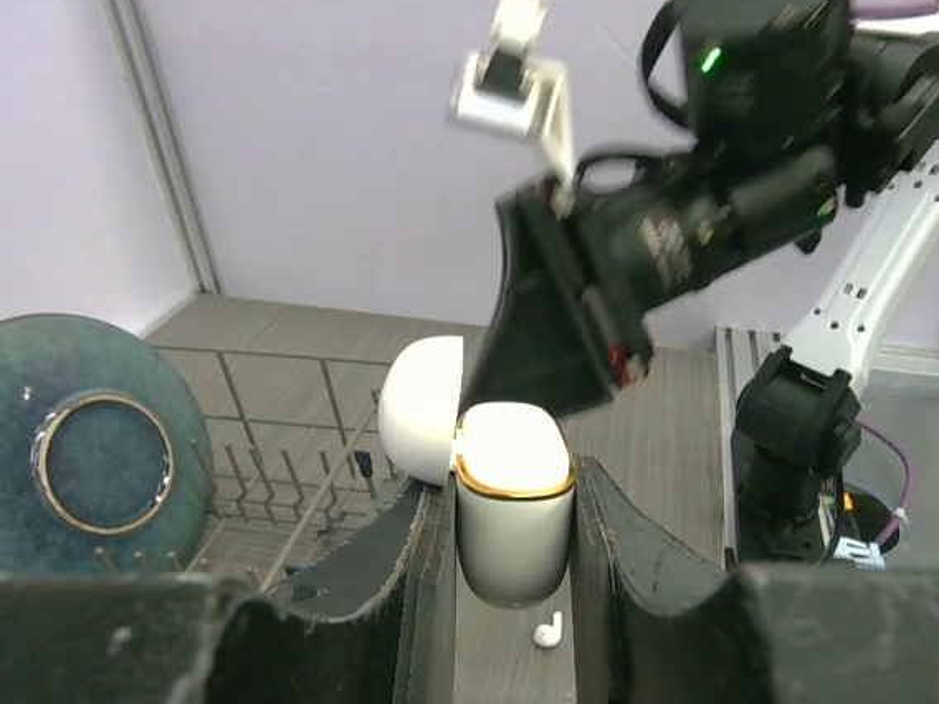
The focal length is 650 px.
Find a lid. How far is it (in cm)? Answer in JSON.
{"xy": [424, 379], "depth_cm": 11.5}
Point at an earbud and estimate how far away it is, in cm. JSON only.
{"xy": [549, 633], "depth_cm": 46.3}
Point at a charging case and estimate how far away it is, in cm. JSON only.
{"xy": [505, 451], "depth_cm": 11.7}
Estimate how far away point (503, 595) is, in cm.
11.8
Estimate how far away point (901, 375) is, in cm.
74.3
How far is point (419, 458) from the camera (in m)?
0.11
